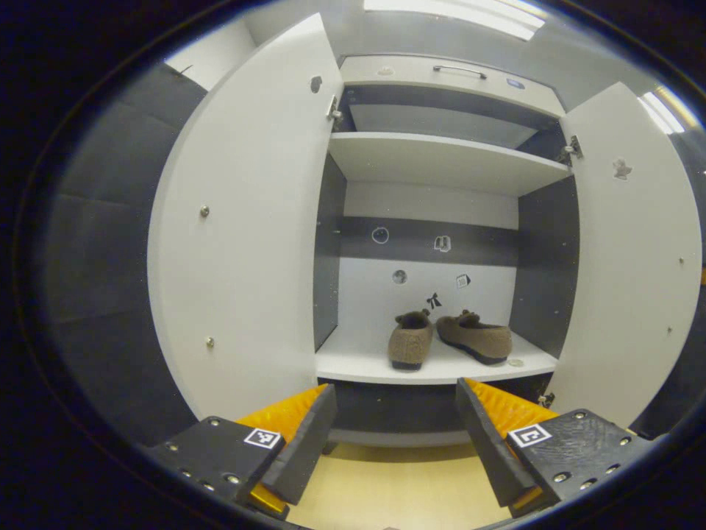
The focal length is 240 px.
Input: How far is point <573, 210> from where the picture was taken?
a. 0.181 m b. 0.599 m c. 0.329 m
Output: c.
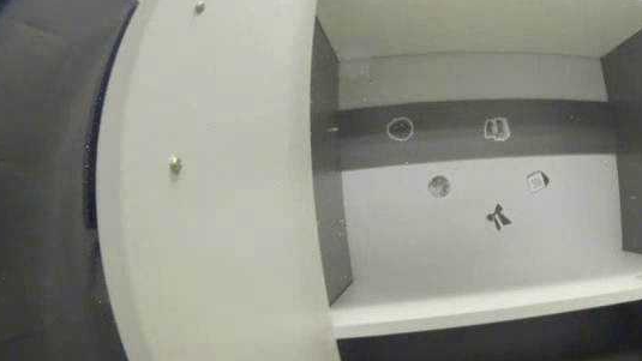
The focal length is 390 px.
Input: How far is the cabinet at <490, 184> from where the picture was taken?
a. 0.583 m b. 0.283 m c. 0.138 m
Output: a.
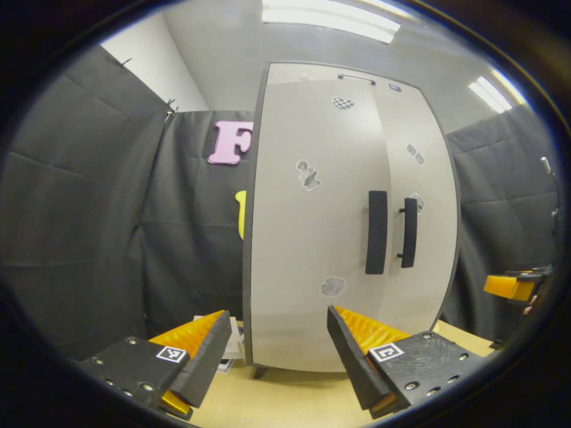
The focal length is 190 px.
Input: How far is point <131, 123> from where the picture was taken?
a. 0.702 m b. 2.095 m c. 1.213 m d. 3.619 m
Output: a.
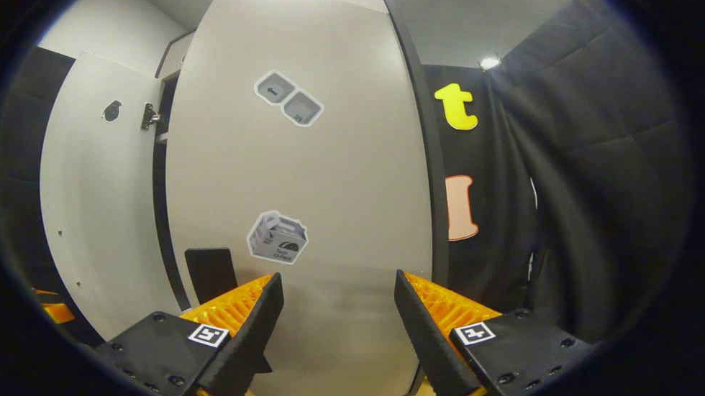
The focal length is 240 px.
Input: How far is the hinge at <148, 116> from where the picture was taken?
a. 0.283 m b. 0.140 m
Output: a.
